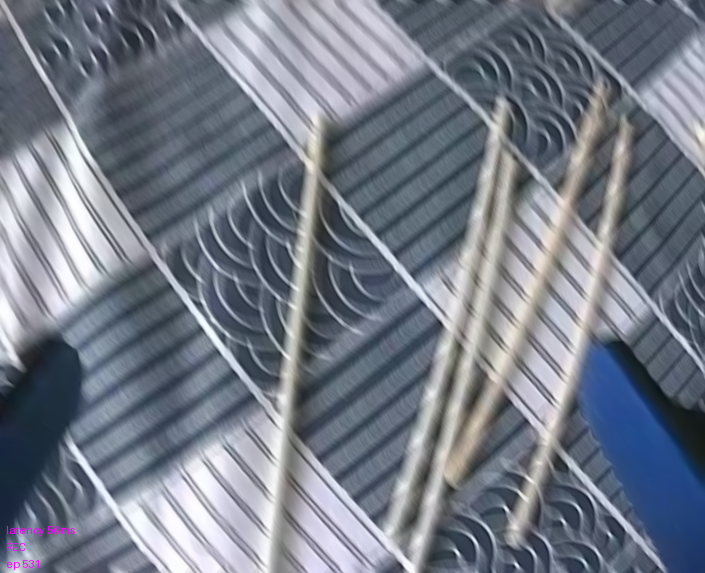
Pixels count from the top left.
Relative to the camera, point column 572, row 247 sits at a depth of 10.1 inches.
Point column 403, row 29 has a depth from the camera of 10.7 inches.
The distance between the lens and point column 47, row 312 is 9.1 inches.
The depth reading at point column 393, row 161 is 10.1 inches.
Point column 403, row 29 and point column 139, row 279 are 6.5 inches apart.
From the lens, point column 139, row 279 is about 9.3 inches away.
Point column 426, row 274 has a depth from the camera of 9.8 inches.
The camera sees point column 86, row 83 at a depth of 9.9 inches.
